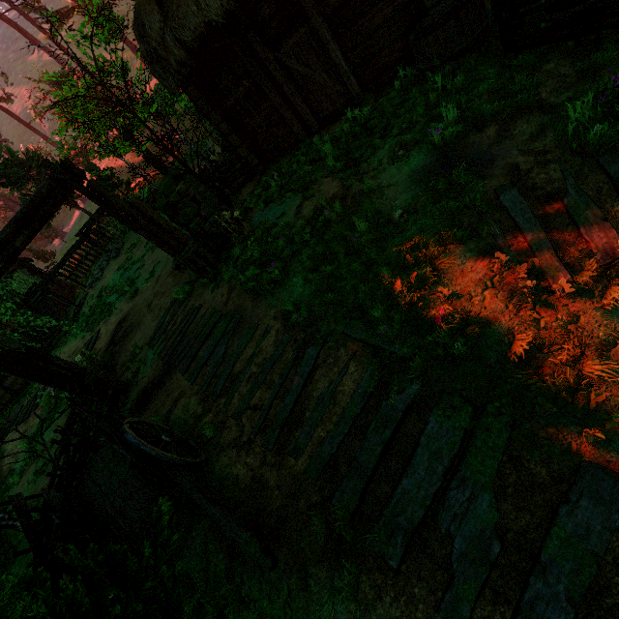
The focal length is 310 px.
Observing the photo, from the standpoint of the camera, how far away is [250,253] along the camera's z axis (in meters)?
6.29

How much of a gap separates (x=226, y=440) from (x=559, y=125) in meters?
5.49

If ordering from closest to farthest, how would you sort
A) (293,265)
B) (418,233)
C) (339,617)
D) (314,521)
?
(339,617)
(314,521)
(418,233)
(293,265)

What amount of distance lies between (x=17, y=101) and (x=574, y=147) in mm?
95812

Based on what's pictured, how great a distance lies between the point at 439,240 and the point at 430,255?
0.27 metres

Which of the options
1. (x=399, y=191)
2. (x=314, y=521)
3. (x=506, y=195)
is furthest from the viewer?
(x=399, y=191)

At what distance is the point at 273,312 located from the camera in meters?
5.30

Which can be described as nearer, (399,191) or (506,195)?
(506,195)

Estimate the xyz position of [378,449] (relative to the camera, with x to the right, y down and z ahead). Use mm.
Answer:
(655, 1325, 2934)

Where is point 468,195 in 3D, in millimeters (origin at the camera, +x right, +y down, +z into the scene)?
(1972, -1409, 3836)

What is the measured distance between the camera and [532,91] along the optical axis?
4.09 meters

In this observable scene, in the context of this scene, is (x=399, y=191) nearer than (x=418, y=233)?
No

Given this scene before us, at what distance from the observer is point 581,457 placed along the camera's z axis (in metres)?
2.08

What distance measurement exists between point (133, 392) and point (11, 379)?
1378 cm

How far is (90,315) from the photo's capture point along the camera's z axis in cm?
1402

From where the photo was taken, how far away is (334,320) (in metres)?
4.28

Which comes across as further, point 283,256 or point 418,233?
point 283,256

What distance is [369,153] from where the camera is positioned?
5809 mm

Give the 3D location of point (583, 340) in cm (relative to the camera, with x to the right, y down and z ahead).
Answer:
(210, 24, 238)

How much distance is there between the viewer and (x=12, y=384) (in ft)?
50.9

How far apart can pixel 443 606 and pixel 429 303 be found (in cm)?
251

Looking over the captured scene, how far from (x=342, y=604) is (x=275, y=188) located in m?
7.68

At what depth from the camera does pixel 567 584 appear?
6.05ft
